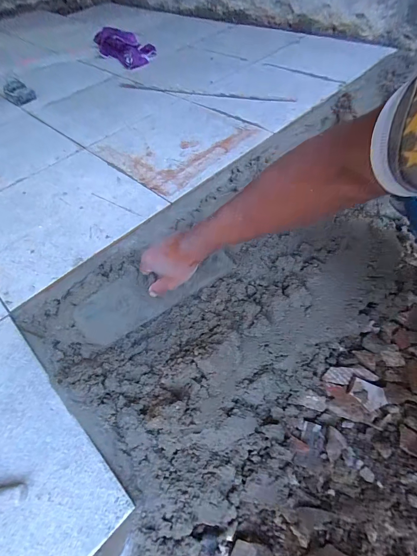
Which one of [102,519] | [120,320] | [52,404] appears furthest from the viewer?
[120,320]

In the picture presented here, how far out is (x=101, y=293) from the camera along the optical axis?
0.528 m

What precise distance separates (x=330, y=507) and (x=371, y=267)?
398 millimetres

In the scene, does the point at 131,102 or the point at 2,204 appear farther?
the point at 131,102

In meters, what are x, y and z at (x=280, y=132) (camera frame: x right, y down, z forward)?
(0.209, -0.425, 0.855)

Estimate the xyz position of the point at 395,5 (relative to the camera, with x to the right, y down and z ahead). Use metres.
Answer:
(0.678, -0.983, 1.061)

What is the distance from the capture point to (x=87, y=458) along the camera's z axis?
394 millimetres

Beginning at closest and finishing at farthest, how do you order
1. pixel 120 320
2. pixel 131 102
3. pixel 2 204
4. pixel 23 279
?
pixel 120 320 < pixel 23 279 < pixel 2 204 < pixel 131 102

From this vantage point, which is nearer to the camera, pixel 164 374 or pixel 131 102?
pixel 164 374

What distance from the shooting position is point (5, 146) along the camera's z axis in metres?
0.942

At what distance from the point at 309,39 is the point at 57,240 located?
134.8cm

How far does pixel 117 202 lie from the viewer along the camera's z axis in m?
0.720

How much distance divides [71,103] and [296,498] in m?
1.374

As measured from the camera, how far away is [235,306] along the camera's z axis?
530 mm

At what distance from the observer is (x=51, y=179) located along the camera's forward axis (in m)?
0.797

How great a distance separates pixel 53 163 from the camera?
0.866 meters

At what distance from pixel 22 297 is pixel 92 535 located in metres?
0.408

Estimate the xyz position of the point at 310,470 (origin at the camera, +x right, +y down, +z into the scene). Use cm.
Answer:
(15.0, 28.1, 42.9)

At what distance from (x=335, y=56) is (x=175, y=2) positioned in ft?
3.773

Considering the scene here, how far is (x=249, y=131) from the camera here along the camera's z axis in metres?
0.865

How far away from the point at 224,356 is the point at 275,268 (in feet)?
0.714

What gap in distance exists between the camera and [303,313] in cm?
51.2

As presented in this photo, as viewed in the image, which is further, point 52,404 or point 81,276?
point 81,276
